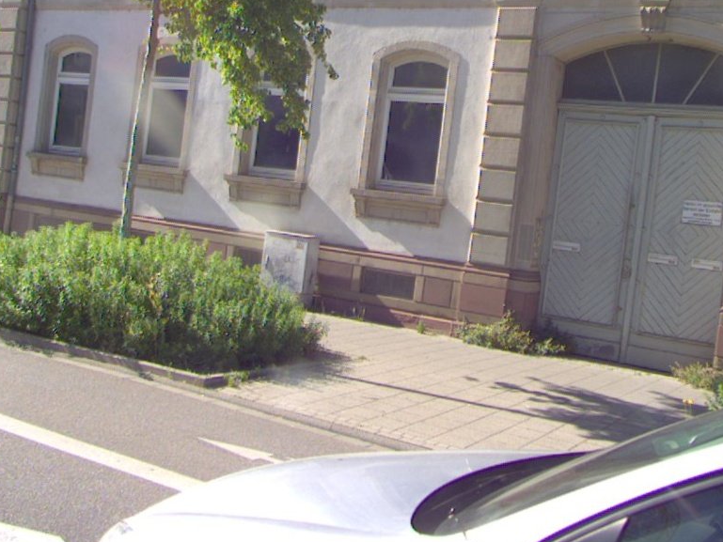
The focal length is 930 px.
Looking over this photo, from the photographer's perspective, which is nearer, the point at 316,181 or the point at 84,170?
the point at 316,181

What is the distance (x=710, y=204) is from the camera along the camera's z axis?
11.5 meters

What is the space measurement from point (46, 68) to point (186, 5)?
7540 mm

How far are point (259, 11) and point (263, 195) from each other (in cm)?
503

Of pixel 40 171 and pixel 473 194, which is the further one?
pixel 40 171

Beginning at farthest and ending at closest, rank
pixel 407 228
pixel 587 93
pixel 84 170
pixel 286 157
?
pixel 84 170, pixel 286 157, pixel 407 228, pixel 587 93

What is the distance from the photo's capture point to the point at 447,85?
12.9 m

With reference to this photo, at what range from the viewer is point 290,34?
32.0ft

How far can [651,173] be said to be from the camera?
11892 millimetres

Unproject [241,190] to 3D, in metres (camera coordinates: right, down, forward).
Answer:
(-1.92, -1.25, 14.80)

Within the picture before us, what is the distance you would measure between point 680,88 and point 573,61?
1.50 metres

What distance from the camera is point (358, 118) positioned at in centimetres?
1365

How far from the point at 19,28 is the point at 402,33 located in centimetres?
813

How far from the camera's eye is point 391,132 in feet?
44.9

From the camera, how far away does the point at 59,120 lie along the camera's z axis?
57.1 ft

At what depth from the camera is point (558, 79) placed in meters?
12.4

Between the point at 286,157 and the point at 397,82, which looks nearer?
the point at 397,82

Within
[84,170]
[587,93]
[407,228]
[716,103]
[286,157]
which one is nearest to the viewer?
[716,103]

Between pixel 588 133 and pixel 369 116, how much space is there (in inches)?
125

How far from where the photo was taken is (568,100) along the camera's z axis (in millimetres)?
12503

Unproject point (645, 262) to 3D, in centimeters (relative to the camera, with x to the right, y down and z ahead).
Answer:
(366, -11, 1192)

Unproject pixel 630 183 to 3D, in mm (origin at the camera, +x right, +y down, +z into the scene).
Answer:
(3512, -1105, 12039)

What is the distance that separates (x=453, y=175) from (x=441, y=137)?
0.53m
